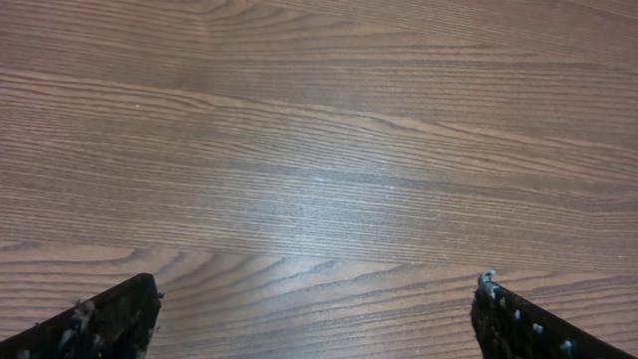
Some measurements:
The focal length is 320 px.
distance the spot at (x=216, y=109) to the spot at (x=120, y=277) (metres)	0.181
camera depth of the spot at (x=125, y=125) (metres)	0.314
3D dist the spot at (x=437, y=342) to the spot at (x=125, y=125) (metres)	0.372
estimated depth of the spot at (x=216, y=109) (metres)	0.334
